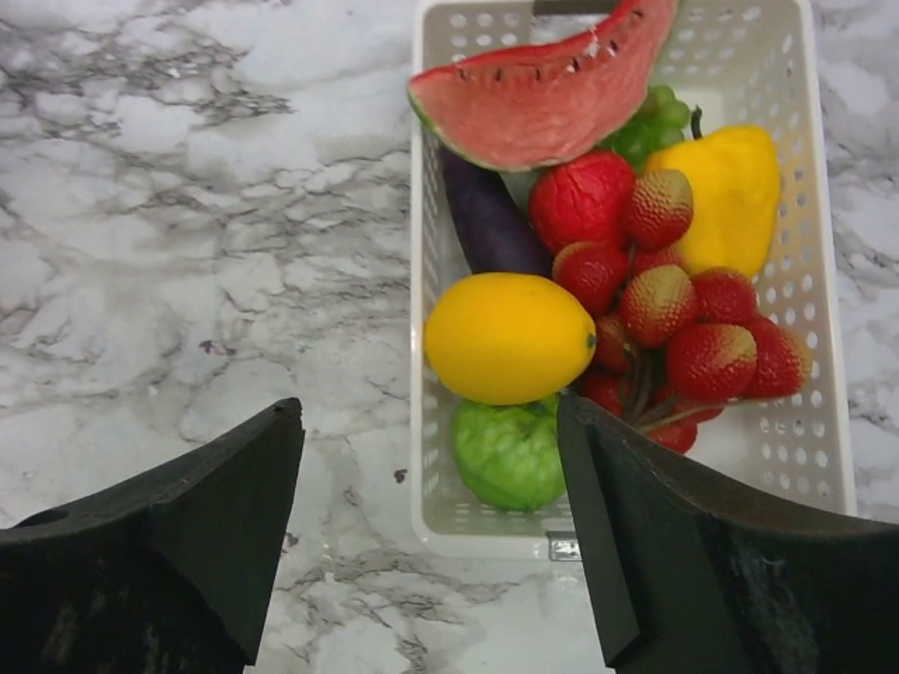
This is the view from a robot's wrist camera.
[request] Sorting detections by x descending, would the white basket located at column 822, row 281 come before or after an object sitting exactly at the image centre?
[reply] before
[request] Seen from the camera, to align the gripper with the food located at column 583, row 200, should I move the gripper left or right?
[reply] right
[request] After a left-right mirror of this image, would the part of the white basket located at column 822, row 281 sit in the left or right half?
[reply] left
